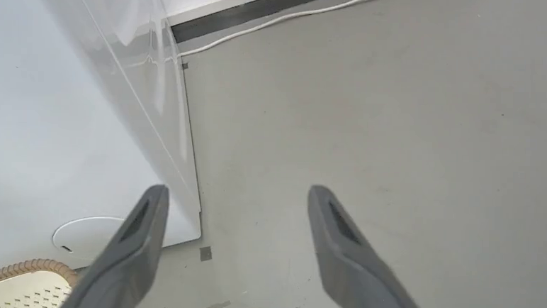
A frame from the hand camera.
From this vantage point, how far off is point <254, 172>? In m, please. 0.564 m
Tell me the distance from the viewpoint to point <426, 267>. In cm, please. 44.5 cm
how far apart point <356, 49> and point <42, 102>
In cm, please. 60.0 cm
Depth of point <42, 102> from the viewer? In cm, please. 24.3 cm
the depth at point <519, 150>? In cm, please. 53.5 cm
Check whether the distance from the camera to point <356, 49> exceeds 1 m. no
